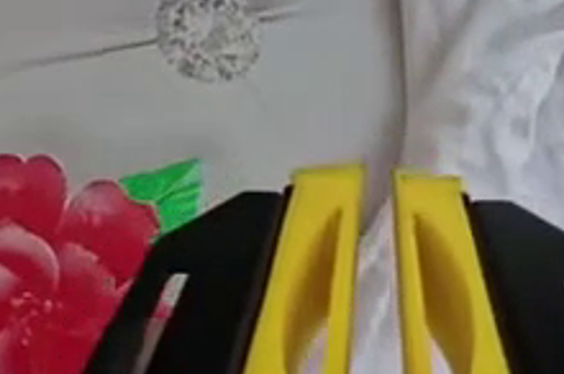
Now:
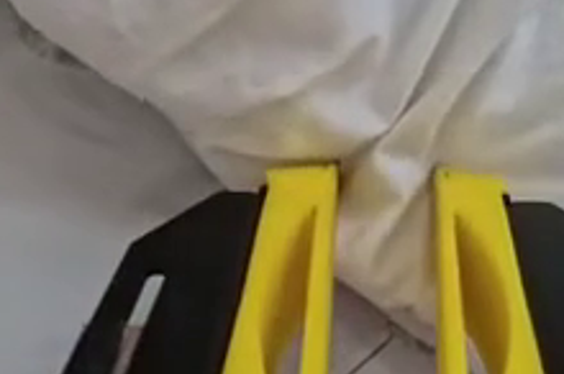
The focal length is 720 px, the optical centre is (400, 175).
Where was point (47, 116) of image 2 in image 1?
out of view
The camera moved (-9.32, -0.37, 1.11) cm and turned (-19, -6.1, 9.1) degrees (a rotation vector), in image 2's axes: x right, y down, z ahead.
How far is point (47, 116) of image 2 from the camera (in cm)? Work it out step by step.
Match in image 1: out of view, so can't triangulate
Depth by eye ≈ 22.1 cm
